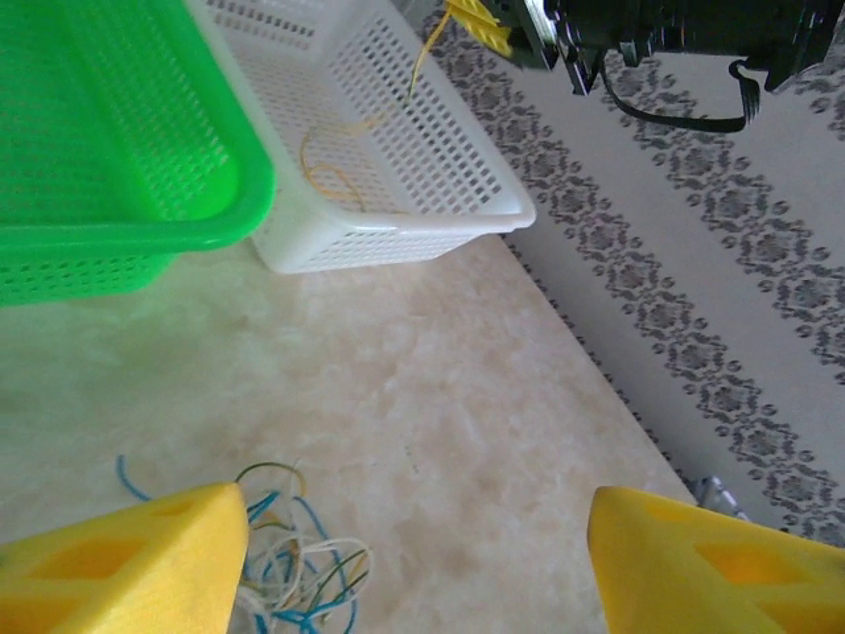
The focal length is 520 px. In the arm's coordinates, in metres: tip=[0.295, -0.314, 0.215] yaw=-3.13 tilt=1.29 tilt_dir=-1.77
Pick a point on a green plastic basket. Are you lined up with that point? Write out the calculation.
Green plastic basket: at (136, 164)
Going straight down, the gripper lands: below the image
Error right in the image ≈ -0.102 m
Error up in the image ≈ 0.264 m
Image right, in the arm's axes = (cos(yaw), sin(yaw)) = (cos(-3.13), sin(-3.13)) = (-1.000, -0.012)
Image up, in the arm's axes = (-sin(yaw), cos(yaw)) = (0.012, -1.000)
Move = error right × image right + error up × image up = -0.102 × (-1.000, -0.012) + 0.264 × (0.012, -1.000) = (0.105, -0.263) m
New position = tip + move = (0.295, -0.314) + (0.105, -0.263) = (0.400, -0.577) m
Length of the move = √(0.105² + (-0.263)²) = 0.283 m
Lined up (within 0.02 m)? 0.283 ≥ 0.02, so no
